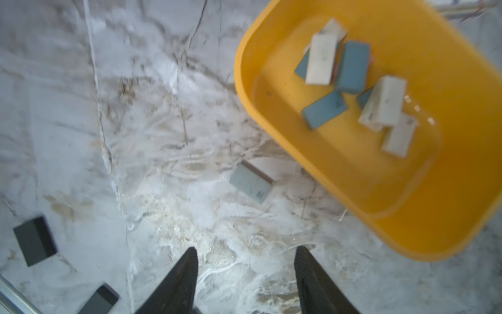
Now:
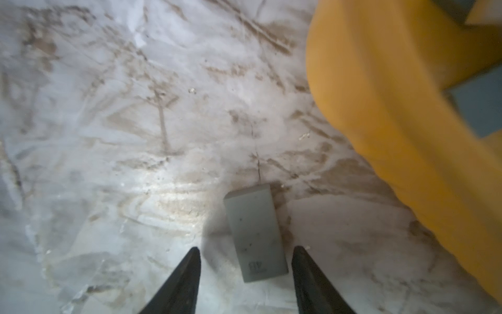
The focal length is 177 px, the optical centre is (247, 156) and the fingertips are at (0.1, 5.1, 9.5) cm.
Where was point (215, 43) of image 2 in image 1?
[209, 91]
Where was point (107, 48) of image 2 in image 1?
[159, 94]
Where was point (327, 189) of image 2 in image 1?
[262, 154]
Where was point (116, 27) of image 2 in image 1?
[164, 85]
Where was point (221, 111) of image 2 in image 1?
[212, 120]
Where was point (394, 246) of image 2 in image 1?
[295, 180]
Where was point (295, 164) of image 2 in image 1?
[246, 143]
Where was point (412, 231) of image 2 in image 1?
[302, 172]
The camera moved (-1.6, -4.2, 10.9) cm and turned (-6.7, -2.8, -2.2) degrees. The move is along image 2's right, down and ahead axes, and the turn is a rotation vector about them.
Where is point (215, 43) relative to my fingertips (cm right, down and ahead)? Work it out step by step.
Same point in image 1: (209, 91)
Lens distortion: small, but non-square pixels can throw off triangulation
Depth by eye ≈ 9.1 cm
Right of the camera ≈ -1.6 cm
Down from the camera ≈ -5.4 cm
Offset = (right, down, depth) - fingertips = (-1.6, -5.4, 9.1) - (0.1, 5.1, 9.5) = (-1.7, -10.5, -0.4) cm
Between the fingers? no
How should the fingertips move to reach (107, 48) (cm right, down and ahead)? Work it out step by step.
Same point in image 1: (159, 94)
Lens distortion: small
Without the rotation = (159, 94) rotated by (6.7, 2.8, 2.2) degrees = (168, 68)
Disparity in x = 168 - 107 = 61 px
Pixels from centre = 168 - 247 = -79 px
Depth = (focal length × move right - pixels from centre × move ahead) / disparity = (177 × (-1.6) - (-79) × 10.9) / 61 = (-283.2 - (-861.1)) / 61 = 577.9 / 61 = 9.5 cm
Right of the camera ≈ -7.6 cm
Down from the camera ≈ -5.4 cm
Offset = (right, down, depth) - fingertips = (-7.6, -5.4, 9.5) - (0.1, 5.1, 9.5) = (-7.7, -10.5, 0.0) cm
Between the fingers? no
